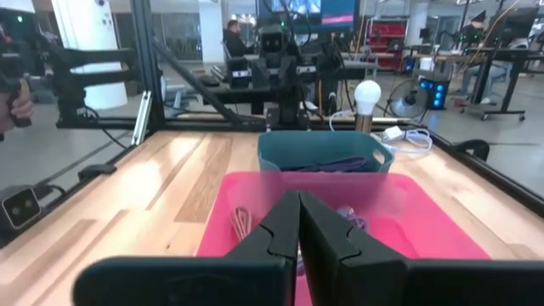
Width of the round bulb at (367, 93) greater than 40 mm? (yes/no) yes
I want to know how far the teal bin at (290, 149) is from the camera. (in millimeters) It's roughly 489 mm from the lens.
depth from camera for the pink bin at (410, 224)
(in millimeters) It's roughly 350 mm from the lens.
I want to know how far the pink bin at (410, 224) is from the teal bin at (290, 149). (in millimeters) That's roughly 223 mm.
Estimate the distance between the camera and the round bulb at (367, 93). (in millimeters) 604 mm from the camera.
